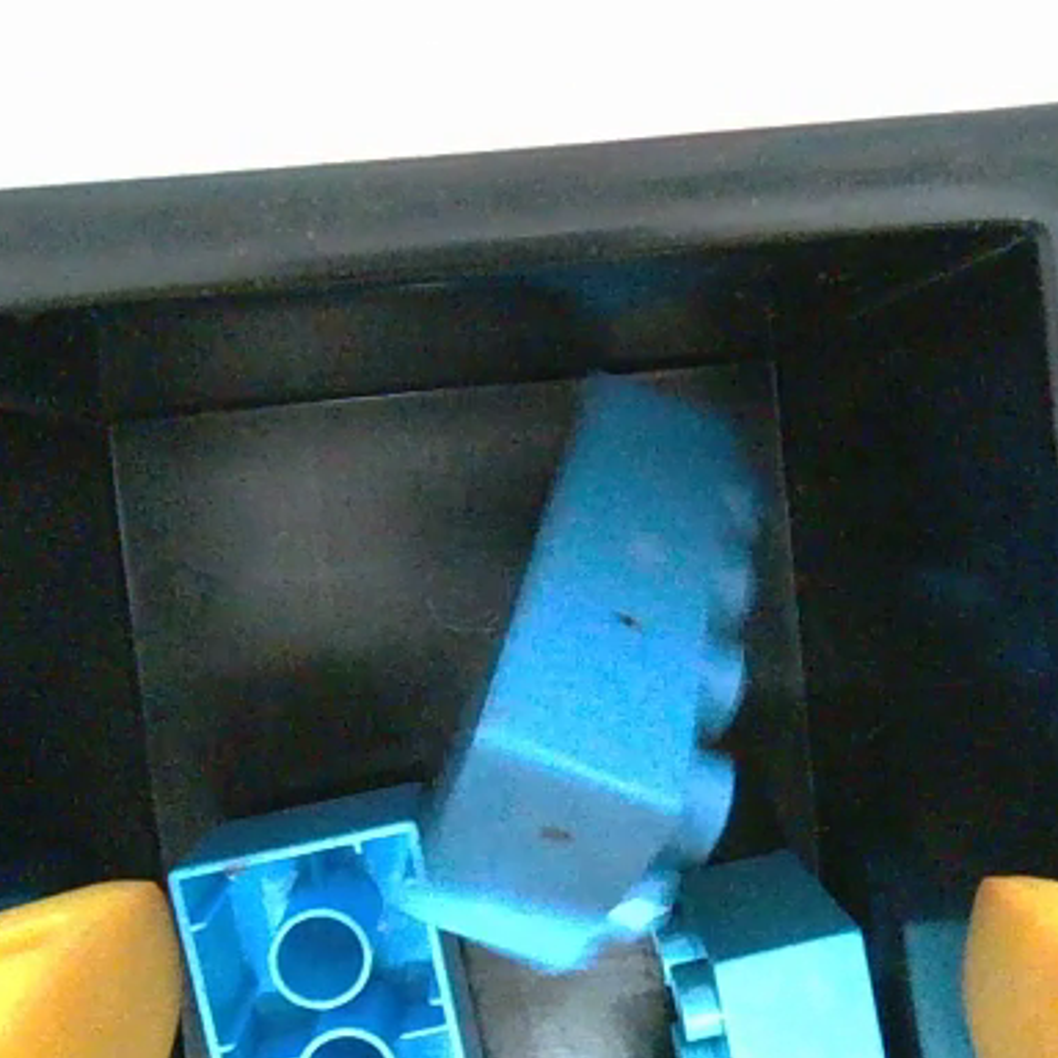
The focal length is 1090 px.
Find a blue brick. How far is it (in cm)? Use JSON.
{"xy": [761, 957], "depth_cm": 13.3}
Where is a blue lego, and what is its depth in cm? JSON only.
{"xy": [334, 1009], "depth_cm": 13.8}
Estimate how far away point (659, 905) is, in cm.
13.5
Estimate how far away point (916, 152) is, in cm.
8.4
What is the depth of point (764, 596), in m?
0.162
